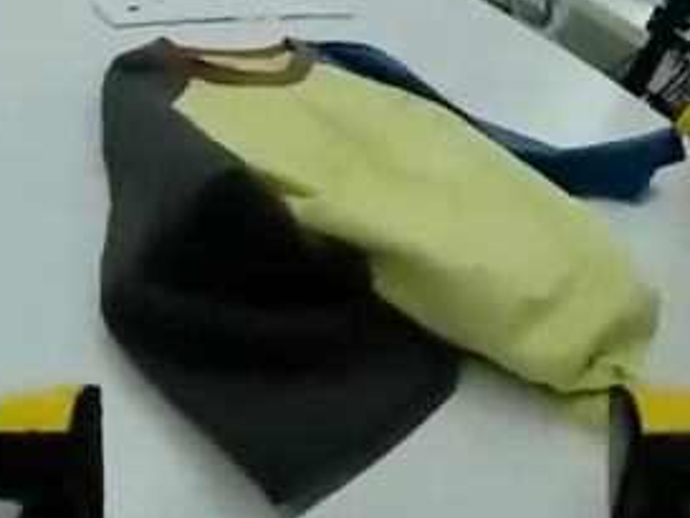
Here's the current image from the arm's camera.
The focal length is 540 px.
depth of the spot at (122,478)
Use inches. Tell me briefly.
Estimated at 6.2 inches.

Let me check the distance from the spot at (446,11) to the spot at (122,478). Use inches. Tell me briefly.
~29.4 inches

Hey, which is nearer the camera, the spot at (456,307) or the spot at (650,400)? Tell me briefly.
Should be the spot at (650,400).

what depth is the spot at (585,397) at
Use inches. Answer in a sentence.
I'd estimate 9.5 inches.

